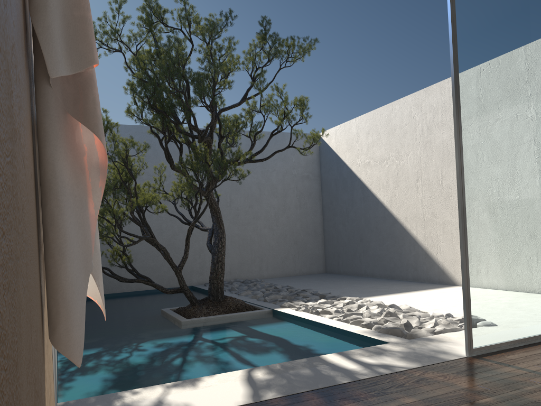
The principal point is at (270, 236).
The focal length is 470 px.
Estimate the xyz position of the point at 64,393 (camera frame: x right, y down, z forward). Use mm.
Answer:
(-1198, 909, 2713)

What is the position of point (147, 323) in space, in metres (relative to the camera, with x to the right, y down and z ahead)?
(-1.28, 0.91, 4.87)

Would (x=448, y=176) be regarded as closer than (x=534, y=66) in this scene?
No

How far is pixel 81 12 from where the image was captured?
1.12 m

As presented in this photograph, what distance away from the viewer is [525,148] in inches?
122

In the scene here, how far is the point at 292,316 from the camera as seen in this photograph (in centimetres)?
467

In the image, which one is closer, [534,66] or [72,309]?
[72,309]

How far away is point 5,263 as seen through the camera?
14.9 inches

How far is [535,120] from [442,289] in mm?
3130

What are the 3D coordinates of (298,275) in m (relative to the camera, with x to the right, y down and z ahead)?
(0.53, 0.74, 8.98)

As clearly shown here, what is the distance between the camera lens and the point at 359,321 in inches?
157

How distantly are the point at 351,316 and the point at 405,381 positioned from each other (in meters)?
1.80

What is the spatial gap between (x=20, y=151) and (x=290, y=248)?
8328 mm

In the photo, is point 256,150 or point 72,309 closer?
point 72,309

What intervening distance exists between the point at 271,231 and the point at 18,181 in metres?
8.21

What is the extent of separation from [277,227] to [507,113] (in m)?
5.99

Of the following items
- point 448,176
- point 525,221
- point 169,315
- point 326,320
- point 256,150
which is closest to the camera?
point 525,221

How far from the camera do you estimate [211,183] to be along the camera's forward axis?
17.0ft

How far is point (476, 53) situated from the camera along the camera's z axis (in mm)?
2927

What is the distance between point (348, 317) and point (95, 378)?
2198 millimetres

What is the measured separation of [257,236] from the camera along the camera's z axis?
28.4ft

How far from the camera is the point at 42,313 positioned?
1073 millimetres

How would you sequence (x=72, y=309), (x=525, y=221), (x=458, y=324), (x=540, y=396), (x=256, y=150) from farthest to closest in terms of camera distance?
(x=256, y=150) > (x=458, y=324) > (x=525, y=221) > (x=540, y=396) > (x=72, y=309)
